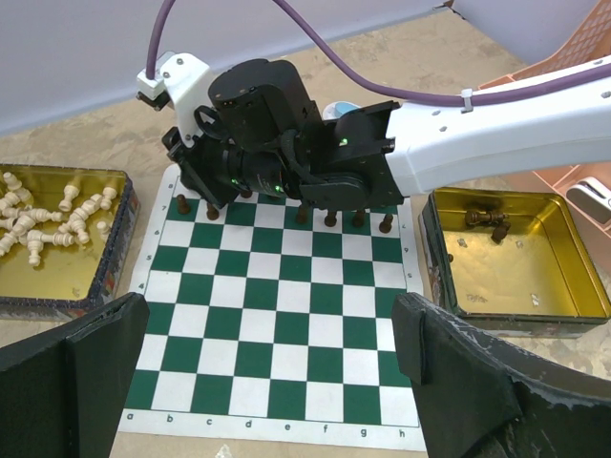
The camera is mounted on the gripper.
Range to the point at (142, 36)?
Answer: ~608 millimeters
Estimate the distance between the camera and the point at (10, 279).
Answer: ~442 millimeters
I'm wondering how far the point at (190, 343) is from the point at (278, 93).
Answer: ~269 millimeters
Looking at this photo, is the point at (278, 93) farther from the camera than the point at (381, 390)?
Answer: no
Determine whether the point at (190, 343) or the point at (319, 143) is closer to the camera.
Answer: the point at (319, 143)
